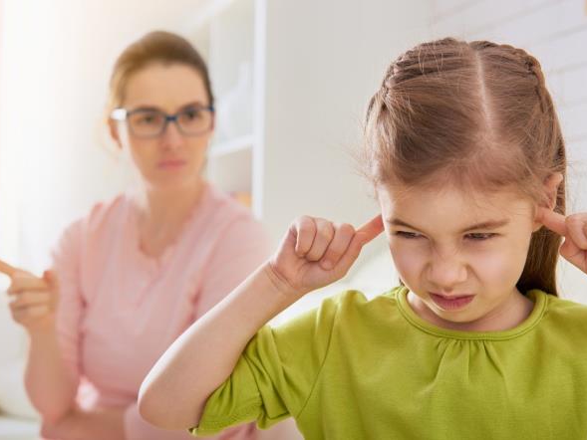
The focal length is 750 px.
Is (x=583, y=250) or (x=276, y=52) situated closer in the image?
(x=583, y=250)

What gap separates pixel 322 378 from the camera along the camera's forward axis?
0.65 metres

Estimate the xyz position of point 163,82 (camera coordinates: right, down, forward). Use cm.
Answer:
(-19, -21, 112)

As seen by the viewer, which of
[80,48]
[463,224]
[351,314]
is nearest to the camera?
[463,224]

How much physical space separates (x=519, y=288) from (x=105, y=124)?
738 mm

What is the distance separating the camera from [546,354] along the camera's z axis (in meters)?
0.62

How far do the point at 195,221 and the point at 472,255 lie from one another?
1.84 ft

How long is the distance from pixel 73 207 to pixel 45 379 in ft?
2.32

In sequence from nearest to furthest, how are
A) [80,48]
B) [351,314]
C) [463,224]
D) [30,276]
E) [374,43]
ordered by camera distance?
[463,224] < [351,314] < [30,276] < [374,43] < [80,48]

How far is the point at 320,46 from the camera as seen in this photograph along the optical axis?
4.73 ft

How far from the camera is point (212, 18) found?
68.6 inches

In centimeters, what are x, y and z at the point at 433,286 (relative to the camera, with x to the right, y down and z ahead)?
(11, 5, 57)

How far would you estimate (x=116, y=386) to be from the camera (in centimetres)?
104

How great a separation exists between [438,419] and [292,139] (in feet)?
3.00

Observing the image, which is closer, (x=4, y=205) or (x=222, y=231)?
(x=222, y=231)

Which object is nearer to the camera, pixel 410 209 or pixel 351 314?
pixel 410 209

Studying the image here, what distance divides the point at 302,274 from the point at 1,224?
1213 mm

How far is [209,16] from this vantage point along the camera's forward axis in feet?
5.75

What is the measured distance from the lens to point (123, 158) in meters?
1.50

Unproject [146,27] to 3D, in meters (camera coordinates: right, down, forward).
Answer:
(-0.33, -0.43, 1.67)

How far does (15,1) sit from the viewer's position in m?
1.56

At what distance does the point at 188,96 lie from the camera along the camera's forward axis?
113 centimetres

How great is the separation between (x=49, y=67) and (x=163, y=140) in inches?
25.9
